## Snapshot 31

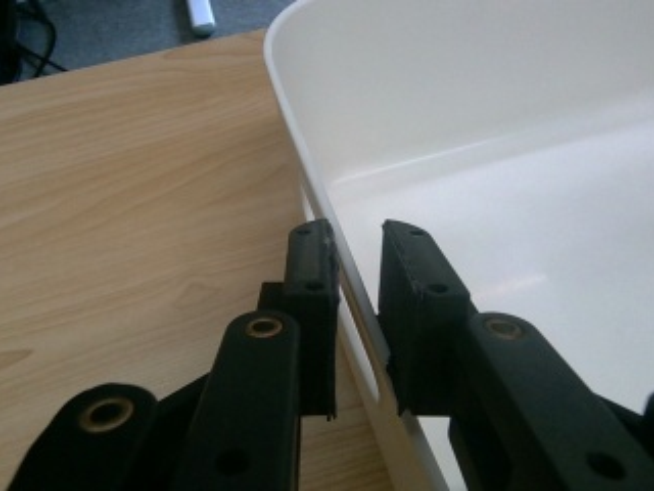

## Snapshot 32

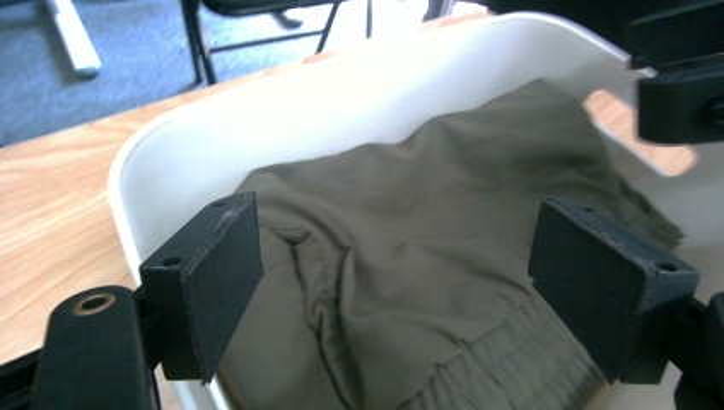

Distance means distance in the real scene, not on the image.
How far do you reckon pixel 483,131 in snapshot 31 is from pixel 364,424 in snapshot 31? approx 6.5 in
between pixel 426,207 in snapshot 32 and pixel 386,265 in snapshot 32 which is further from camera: Pixel 426,207 in snapshot 32, I'd say.
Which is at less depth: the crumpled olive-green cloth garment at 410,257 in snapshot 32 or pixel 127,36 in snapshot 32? That's the crumpled olive-green cloth garment at 410,257 in snapshot 32.
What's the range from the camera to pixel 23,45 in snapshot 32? Somewhere near 48.2 in.
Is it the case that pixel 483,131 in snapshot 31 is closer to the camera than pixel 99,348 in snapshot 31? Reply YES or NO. NO
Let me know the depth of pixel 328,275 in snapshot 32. Somewhere near 6.8 in.
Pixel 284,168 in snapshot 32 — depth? It's roughly 7.9 in from the lens.
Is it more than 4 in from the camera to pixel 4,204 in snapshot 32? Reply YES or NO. YES
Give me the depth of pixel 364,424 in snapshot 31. I'd say 6.6 in.
